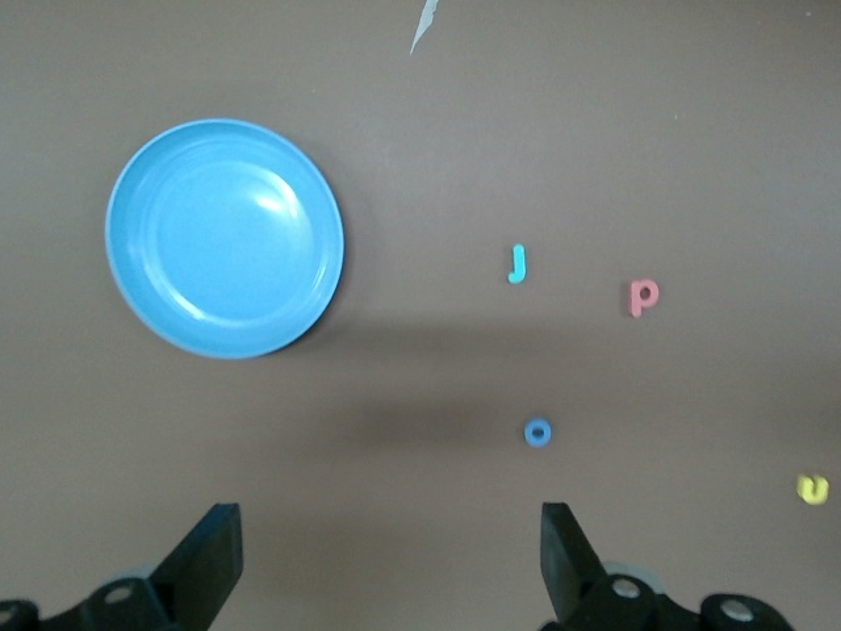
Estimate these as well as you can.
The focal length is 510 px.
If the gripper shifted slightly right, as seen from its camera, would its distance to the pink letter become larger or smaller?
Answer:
smaller
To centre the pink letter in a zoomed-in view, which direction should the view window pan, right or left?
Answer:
right
